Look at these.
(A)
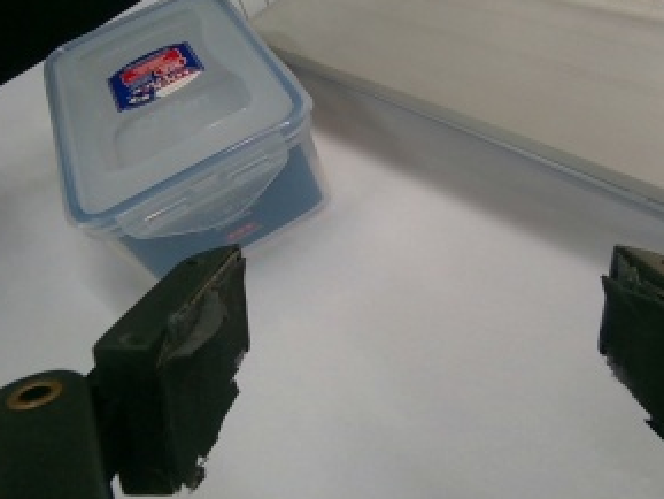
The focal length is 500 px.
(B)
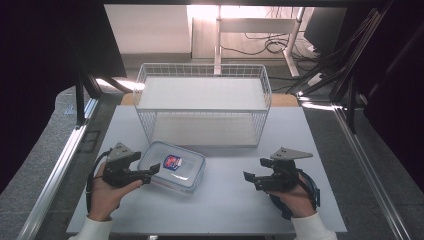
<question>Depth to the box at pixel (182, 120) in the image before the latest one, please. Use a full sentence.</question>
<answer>In camera coordinates, the box at pixel (182, 120) in the image before the latest one has a depth of 257 mm.</answer>
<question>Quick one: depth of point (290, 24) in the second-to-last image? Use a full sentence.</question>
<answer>Point (290, 24) in the second-to-last image sits 399 mm from the camera.</answer>
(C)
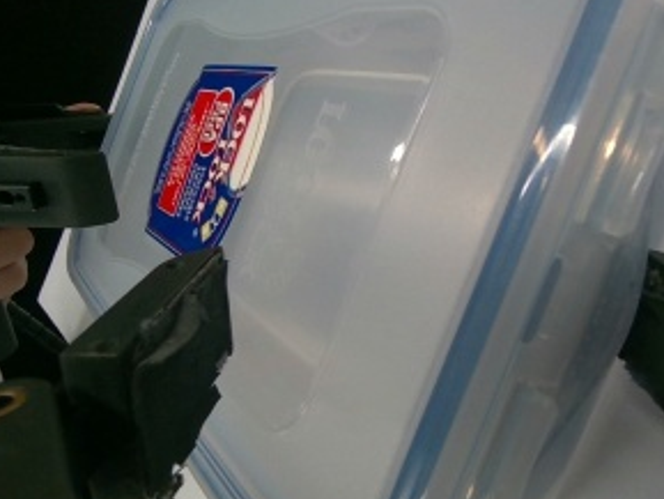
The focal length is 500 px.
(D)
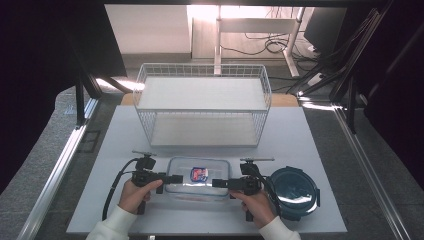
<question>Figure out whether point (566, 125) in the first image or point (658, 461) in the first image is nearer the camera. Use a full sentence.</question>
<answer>Of the two, point (658, 461) in the first image and point (566, 125) in the first image, the one nearest the camera is point (658, 461) in the first image.</answer>
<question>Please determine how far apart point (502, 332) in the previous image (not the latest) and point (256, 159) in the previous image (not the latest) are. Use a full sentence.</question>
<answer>The distance from point (502, 332) in the previous image (not the latest) to point (256, 159) in the previous image (not the latest) is 73 mm.</answer>
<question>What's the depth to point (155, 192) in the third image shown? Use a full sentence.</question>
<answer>Point (155, 192) in the third image shown appears at a camera distance of 158 mm.</answer>
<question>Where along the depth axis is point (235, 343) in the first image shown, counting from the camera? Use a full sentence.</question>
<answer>The distance from the camera to point (235, 343) in the first image shown is 93 mm.</answer>
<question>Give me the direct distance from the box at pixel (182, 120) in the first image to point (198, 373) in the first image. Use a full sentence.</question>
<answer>A straight line from the box at pixel (182, 120) in the first image to point (198, 373) in the first image would be 205 mm long.</answer>
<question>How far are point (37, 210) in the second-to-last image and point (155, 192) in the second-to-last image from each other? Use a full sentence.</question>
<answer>A straight line from point (37, 210) in the second-to-last image to point (155, 192) in the second-to-last image would be 39 mm long.</answer>
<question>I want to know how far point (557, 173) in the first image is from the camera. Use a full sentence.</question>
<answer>Seen from the camera, point (557, 173) in the first image lies at a depth of 260 mm.</answer>
